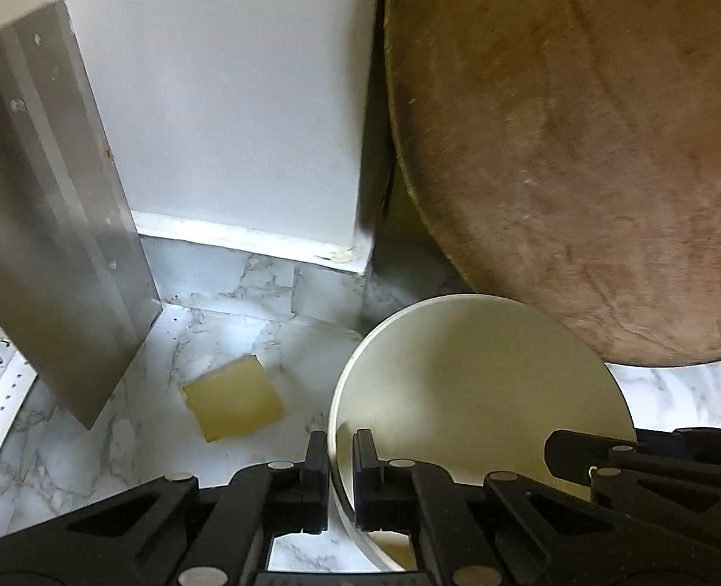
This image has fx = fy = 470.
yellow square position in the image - 234,404
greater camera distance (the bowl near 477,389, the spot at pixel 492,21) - the bowl near 477,389
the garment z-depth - no garment in view
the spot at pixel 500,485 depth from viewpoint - 9 cm
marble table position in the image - 234,314
